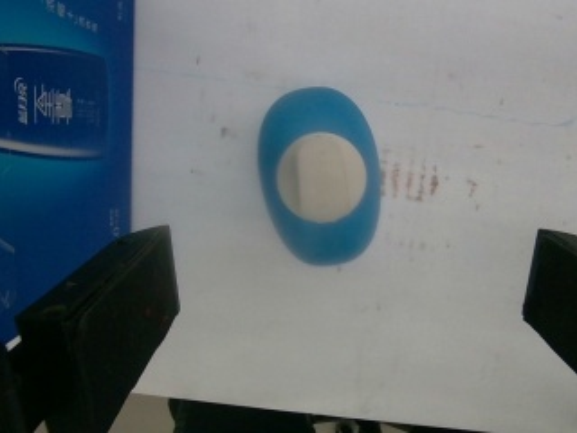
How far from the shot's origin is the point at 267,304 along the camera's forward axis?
1.220 feet

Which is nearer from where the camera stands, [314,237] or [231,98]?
[314,237]

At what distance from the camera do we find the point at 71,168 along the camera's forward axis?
255 mm

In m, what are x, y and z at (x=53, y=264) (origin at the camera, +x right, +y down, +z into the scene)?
(-0.145, 0.030, 0.248)

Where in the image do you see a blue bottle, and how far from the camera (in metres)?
(320, 175), 0.139 metres

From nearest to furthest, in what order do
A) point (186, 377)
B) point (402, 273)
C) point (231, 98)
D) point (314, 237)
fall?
1. point (314, 237)
2. point (231, 98)
3. point (402, 273)
4. point (186, 377)

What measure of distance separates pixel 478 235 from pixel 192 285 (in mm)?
270

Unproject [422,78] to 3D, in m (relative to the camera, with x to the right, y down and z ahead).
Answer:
(0.112, -0.115, 0.318)

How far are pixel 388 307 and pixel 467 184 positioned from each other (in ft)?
0.443

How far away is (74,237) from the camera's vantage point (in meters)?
0.269

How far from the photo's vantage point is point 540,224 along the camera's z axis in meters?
0.345

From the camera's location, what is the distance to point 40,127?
0.719 feet

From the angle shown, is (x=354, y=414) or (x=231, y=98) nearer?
(x=231, y=98)

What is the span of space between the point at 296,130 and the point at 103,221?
209mm

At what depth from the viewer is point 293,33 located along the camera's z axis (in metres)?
0.313

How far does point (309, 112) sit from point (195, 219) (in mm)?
217

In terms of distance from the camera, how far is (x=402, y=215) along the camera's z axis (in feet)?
1.133

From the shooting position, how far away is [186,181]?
346 millimetres
